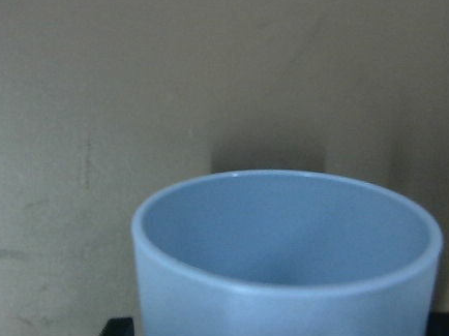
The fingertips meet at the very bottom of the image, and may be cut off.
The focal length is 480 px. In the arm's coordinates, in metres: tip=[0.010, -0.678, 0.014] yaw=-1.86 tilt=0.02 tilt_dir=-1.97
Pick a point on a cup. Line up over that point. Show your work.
Cup: at (255, 268)
Spot straight below the gripper: (274, 306)
Gap right in the picture ≈ -0.006 m
Gap up in the picture ≈ 0.018 m
Picture right, in the arm's axes = (cos(yaw), sin(yaw)) = (cos(-1.86), sin(-1.86)) = (-0.285, -0.958)
Picture up, in the arm's axes = (-sin(yaw), cos(yaw)) = (0.958, -0.285)
Move = gap right × picture right + gap up × picture up = -0.006 × (-0.285, -0.958) + 0.018 × (0.958, -0.285) = (0.019, 0.001) m
Goal = tip + move = (0.010, -0.678) + (0.019, 0.001) = (0.029, -0.677) m
Length of the move = √(0.019² + 0.001²) = 0.019 m
Already lined up (within 0.02 m)? 0.019 < 0.02, so yes
